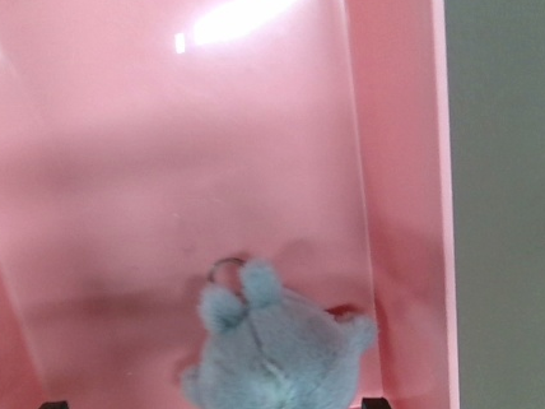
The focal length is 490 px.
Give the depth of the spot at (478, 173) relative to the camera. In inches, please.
around 11 inches
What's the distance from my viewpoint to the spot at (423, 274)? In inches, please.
around 9 inches
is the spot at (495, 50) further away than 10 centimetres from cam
yep
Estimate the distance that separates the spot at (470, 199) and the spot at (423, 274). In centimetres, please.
around 9 centimetres
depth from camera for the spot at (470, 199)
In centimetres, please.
around 29 centimetres
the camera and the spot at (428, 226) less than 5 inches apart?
nope
